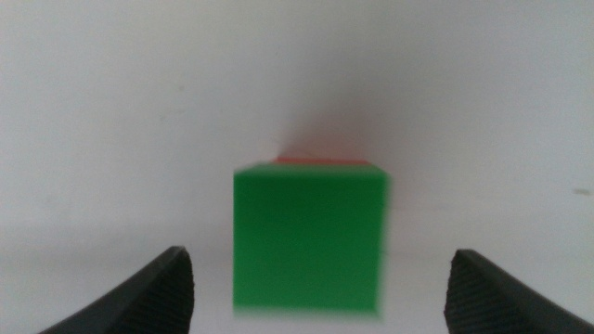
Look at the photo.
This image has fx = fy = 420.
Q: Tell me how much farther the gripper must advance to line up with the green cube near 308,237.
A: roughly 14 millimeters
